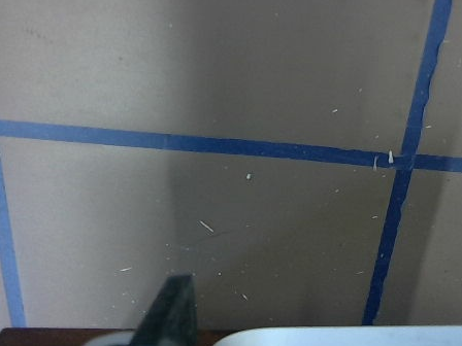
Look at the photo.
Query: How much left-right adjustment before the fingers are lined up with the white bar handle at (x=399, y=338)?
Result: The side offset from the fingertips to the white bar handle at (x=399, y=338) works out to 2.7 centimetres to the right.
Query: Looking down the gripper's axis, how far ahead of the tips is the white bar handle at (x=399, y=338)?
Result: The along-axis distance from the fingertips to the white bar handle at (x=399, y=338) works out to 3.0 centimetres.
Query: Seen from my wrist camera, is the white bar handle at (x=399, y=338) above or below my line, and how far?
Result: Measured in the wrist cam image, the white bar handle at (x=399, y=338)'s vertical distance from the end effector's aim line is 4.1 centimetres down.
